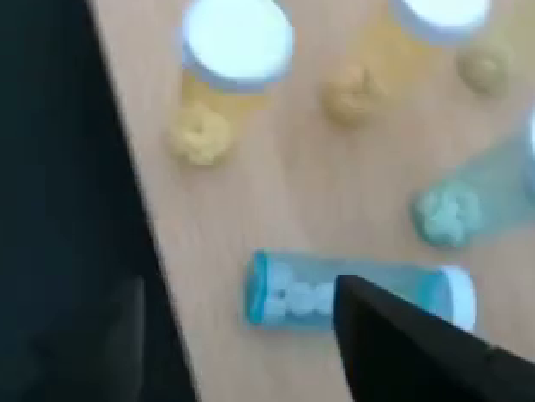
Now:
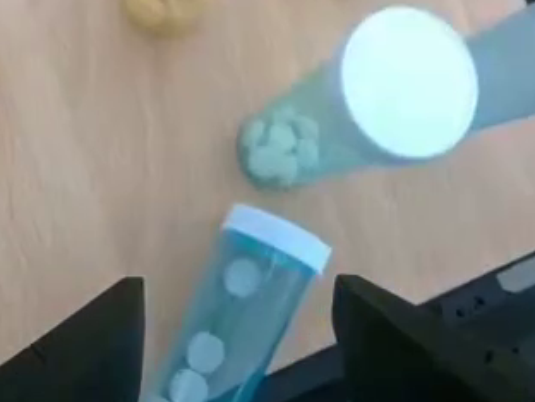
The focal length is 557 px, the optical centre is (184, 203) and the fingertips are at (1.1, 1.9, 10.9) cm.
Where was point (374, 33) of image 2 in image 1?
out of view
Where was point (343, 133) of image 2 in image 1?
[530, 180]
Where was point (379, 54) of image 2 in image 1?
out of view
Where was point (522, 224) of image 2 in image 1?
out of view
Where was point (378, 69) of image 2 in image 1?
out of view
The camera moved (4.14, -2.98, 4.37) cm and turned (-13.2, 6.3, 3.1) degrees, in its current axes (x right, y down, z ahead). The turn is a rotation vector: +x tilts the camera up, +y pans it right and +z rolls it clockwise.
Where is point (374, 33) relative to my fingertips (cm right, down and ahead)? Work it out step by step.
In image 1: out of view, so can't triangulate
Depth ≈ 9.3 cm
Right of the camera = (x − centre x) × depth / focal length = (374 − 184) × 9.3 / 557 = 3.2 cm
Down from the camera = (y − centre y) × depth / focal length = (33 − 203) × 9.3 / 557 = -2.8 cm
From the fingertips = (right, down, depth) − fingertips = (3.2, -2.8, 9.3) − (1.1, 1.9, 10.9) = (2.1, -4.7, -1.6) cm
Between the fingers? no
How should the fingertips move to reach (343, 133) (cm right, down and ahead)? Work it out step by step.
In image 1: (530, 180)
Lens distortion: small
With the camera's turn undone = (530, 180) rotated by (13.2, -6.3, -3.1) degrees = (457, 36)
Shift in x = 457 − 343 = 114 px
Pixels from centre = 457 − 184 = 273 px
Depth = (focal length × move right − pixels from centre × move ahead) / shift = (557 × 4.14 − 273 × 4.37) / 114 = (2305.98 − 1193.01) / 114 = 1112.97 / 114 = 9.8 cm
Right of the camera = (x − centre x) × depth / focal length = (343 − 184) × 9.8 / 557 = 2.8 cm
Down from the camera = (y − centre y) × depth / focal length = (133 − 203) × 9.8 / 557 = -1.2 cm
From the fingertips = (right, down, depth) − fingertips = (2.8, -1.2, 9.8) − (1.1, 1.9, 10.9) = (1.7, -3.1, -1.1) cm
Between the fingers? no
